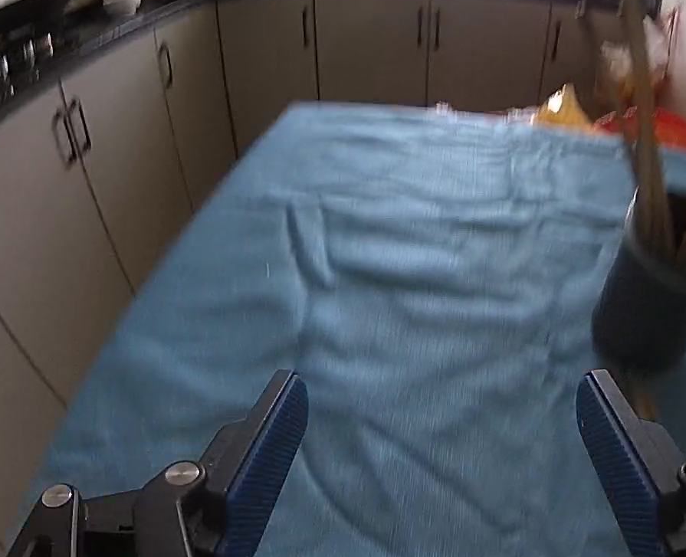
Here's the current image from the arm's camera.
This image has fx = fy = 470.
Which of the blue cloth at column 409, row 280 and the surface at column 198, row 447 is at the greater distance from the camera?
The blue cloth at column 409, row 280.

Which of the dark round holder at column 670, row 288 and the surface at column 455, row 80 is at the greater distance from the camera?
The surface at column 455, row 80.

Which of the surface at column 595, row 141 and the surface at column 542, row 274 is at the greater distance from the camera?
The surface at column 595, row 141.

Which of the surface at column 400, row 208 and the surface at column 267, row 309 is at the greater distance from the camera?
The surface at column 400, row 208.

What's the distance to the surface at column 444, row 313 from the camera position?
Around 327 mm.

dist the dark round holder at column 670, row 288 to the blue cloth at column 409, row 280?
Around 188 mm.

